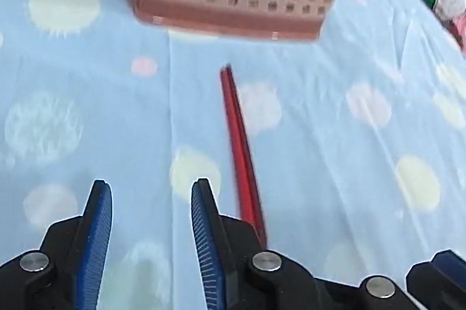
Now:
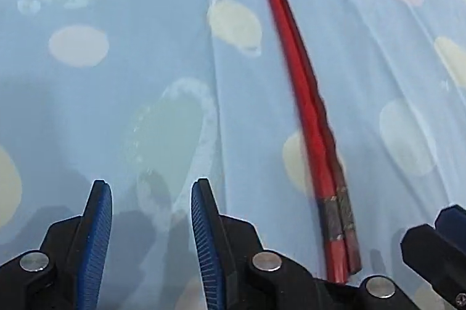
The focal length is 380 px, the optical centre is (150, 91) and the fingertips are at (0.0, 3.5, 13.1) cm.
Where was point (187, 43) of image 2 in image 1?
[149, 204]
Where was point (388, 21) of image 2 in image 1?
[349, 153]
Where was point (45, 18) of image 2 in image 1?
[19, 174]
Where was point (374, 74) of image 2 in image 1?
[326, 215]
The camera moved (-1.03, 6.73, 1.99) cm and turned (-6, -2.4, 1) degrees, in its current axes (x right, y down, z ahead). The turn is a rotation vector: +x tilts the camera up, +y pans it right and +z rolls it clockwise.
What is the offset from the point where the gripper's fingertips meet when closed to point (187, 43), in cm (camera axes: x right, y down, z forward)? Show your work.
Same point in image 1: (149, 204)
Lens distortion: small
Without the rotation = (149, 204) rotated by (6, 2.4, -1) degrees = (166, 162)
Disparity in y = 162 - 43 = 119 px
Pixels from centre = 162 - 91 = 71 px
Depth = (focal length * move down - pixels from centre * move ahead) / disparity = (380 * 6.73 - 71 * 1.99) / 119 = (2557.4 - 141.29) / 119 = 2416.11 / 119 = 20.3 cm
Right of the camera = (x - centre x) * depth / focal length = (187 - 150) * 20.3 / 380 = 2.0 cm
Down from the camera = (y - centre y) * depth / focal length = (43 - 91) * 20.3 / 380 = -2.6 cm
From the fingertips = (right, down, depth) - fingertips = (2.0, -2.6, 20.3) - (0.0, 3.5, 13.1) = (2.0, -6.1, 7.2) cm
Between the fingers? no
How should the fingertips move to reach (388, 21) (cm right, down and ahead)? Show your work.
Same point in image 1: (349, 153)
Lens distortion: too large to triangulate
Depth by eye: about 23.1 cm
Right of the camera: about 17.1 cm
Down from the camera: about -5.0 cm
From the fingertips = (right, down, depth) - fingertips = (17.1, -5.0, 23.1) - (0.0, 3.5, 13.1) = (17.1, -8.5, 10.0) cm
Between the fingers? no
